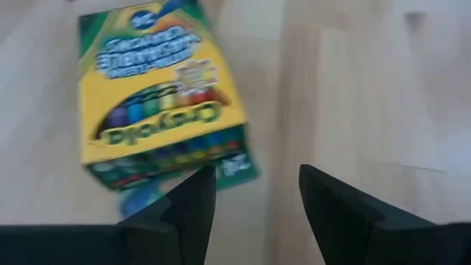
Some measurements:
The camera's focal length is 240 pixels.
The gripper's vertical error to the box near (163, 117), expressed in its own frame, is 2.6 centimeters up.
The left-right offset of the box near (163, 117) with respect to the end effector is 4.3 centimeters left.
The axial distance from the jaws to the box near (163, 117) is 0.7 centimeters.
